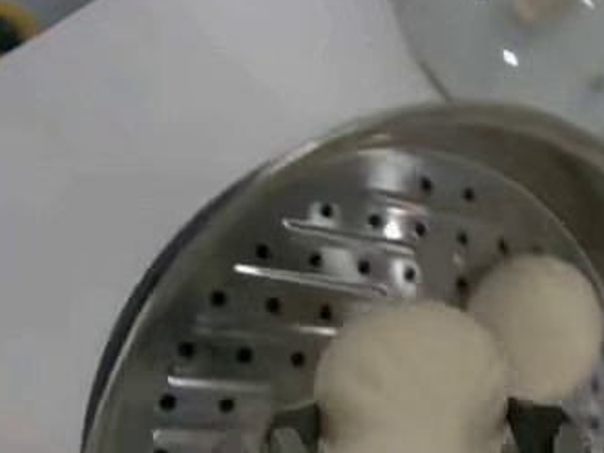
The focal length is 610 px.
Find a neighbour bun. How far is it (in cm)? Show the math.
Location: (537, 316)
Edges: (508, 257), (578, 386)
Apparent size = sqrt((578 - 508)**2 + (386 - 257)**2) = 147 px
Real size ~ 7.1 cm
Distance from the camera = focal length * real size / apparent size = 610 * 7.1 / 147 = 29.5 cm
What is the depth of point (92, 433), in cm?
20.4
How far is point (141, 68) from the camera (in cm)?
38.6
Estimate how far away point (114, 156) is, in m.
0.38
